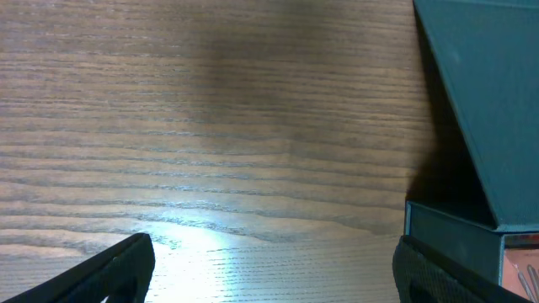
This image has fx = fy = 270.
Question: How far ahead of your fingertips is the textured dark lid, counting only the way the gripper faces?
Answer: 16.1 centimeters.

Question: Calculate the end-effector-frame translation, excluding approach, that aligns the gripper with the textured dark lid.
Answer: Right 16.5 centimeters / up 6.3 centimeters.

